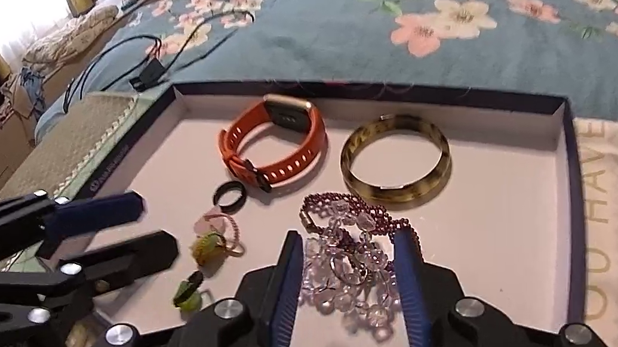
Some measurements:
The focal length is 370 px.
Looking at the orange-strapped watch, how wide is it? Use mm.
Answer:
Approx. 65 mm
